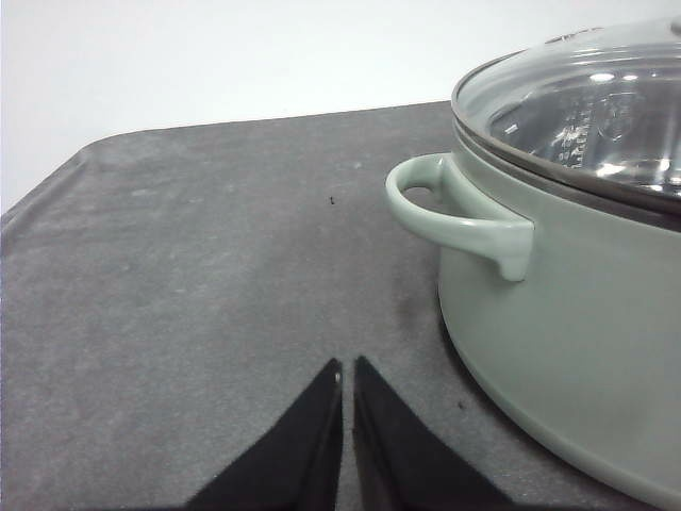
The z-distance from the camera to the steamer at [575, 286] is 16 cm.
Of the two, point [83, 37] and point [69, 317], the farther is point [83, 37].
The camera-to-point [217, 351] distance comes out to 32 cm.
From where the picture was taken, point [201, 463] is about 25 cm away.
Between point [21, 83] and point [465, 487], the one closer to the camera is point [465, 487].
